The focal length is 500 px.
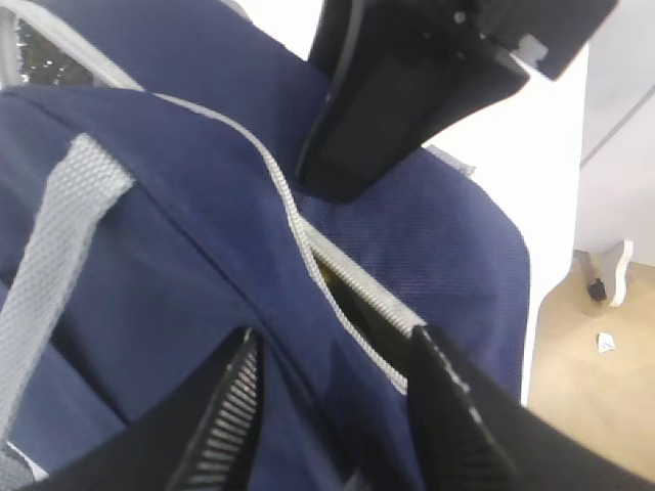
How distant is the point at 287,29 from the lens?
51.2 cm

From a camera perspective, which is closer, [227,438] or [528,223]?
[227,438]

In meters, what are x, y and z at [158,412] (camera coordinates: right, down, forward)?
(-0.027, 0.029, 0.080)

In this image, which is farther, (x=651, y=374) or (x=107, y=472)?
(x=651, y=374)

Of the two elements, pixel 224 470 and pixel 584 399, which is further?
pixel 584 399

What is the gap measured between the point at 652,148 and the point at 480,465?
1127 millimetres

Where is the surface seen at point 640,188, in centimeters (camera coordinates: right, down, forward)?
(67.8, -8.7, 110.3)

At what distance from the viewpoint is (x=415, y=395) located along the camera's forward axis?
112 mm

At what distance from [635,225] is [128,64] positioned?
1332 millimetres

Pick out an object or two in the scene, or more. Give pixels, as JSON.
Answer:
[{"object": "grey webbing handle", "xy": [56, 257]}]

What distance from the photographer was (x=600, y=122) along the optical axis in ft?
3.146

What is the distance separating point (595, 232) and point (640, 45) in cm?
58.1

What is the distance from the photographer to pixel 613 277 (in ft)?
4.274

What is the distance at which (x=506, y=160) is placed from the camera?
0.474 metres

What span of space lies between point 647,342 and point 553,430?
58.39 inches

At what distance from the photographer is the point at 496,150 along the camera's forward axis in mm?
478

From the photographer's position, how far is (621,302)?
1.297 metres

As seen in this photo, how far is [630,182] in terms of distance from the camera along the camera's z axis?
109.1cm
